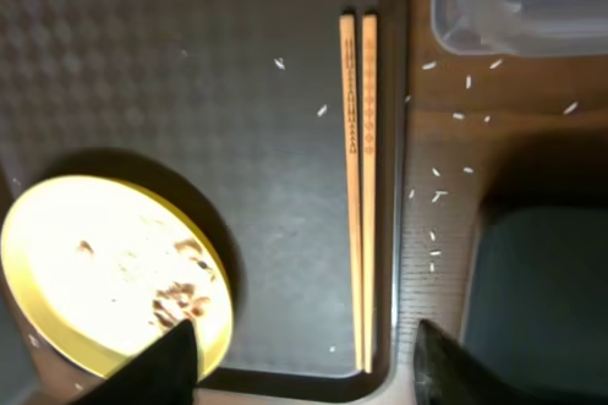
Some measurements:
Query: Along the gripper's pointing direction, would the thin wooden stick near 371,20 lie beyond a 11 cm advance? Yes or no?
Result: Yes.
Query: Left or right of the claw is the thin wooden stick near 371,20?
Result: Right, no doubt.
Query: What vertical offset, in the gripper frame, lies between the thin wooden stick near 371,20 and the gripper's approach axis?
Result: Approximately 7.5 cm up.
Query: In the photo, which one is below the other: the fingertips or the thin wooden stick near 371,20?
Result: The fingertips appear below the thin wooden stick near 371,20 in the photo.
